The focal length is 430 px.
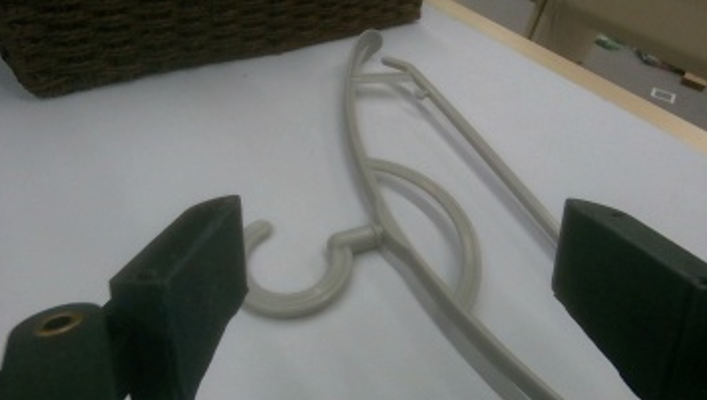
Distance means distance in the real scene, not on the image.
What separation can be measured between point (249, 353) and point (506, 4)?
1972mm

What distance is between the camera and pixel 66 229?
22.5 centimetres

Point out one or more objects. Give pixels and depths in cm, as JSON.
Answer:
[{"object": "basket", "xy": [186, 2], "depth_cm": 31.8}]

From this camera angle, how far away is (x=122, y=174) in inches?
10.16

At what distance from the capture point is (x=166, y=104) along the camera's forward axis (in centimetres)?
31.3

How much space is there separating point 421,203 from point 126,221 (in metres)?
0.167

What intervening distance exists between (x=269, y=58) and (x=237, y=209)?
1.042 ft

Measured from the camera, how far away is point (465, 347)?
0.201 meters

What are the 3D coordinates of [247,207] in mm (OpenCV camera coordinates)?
(-60, 5, 250)

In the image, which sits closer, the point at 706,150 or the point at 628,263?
the point at 628,263

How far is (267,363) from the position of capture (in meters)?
0.186

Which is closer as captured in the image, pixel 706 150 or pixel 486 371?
pixel 486 371

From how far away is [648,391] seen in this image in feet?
0.242

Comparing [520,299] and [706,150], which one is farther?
[706,150]

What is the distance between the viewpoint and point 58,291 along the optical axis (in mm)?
199

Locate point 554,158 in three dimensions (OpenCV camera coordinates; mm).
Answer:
(151, -31, 321)

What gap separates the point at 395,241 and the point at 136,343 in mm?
173

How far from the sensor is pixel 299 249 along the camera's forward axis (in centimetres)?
23.2
